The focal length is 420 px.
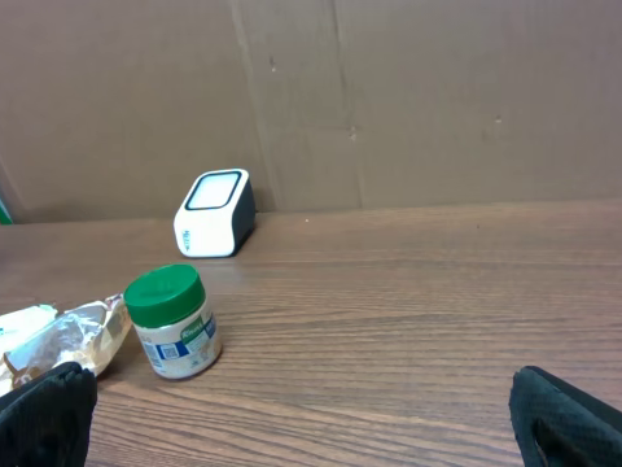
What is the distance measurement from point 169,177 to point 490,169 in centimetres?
53.0

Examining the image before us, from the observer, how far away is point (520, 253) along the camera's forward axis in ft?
1.501

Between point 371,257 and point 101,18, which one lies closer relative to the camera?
point 371,257

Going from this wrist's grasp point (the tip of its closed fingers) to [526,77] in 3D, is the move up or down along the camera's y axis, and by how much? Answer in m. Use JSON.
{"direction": "up", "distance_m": 0.222}

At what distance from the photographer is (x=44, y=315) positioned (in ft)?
1.545

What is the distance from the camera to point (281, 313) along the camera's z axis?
43.9 cm

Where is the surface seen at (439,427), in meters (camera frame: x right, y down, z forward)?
(0.088, 0.132, 0.287)

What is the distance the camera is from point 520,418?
0.091 m

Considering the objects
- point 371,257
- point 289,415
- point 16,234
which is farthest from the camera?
point 16,234

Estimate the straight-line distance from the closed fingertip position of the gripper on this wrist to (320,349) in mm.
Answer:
292

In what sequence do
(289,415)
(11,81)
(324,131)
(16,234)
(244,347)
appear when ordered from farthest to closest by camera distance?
(16,234) → (11,81) → (324,131) → (244,347) → (289,415)

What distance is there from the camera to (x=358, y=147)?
60.9 centimetres

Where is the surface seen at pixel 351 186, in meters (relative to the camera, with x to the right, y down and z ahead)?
(0.062, -0.072, 0.641)

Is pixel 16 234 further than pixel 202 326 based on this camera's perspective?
Yes

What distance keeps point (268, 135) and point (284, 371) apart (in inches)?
15.52

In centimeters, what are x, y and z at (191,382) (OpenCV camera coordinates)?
(-10.6, 13.1, 37.1)

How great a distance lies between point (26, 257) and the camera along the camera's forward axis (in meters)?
0.720

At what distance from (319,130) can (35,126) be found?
22.80 inches

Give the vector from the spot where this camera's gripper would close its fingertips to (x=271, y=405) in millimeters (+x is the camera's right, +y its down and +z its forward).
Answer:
(-31, 101, 237)

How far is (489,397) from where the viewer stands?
11.85 inches

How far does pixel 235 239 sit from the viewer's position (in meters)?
0.575

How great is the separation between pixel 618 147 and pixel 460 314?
31.9 cm

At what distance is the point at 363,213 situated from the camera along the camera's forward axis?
2.073 ft

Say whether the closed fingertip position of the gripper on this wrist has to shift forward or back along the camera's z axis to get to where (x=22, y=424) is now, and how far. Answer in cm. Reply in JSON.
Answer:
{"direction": "back", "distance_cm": 2.2}

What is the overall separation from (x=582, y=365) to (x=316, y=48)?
471 millimetres

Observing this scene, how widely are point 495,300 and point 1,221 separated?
108.1 cm

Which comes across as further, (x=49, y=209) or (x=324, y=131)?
(x=49, y=209)
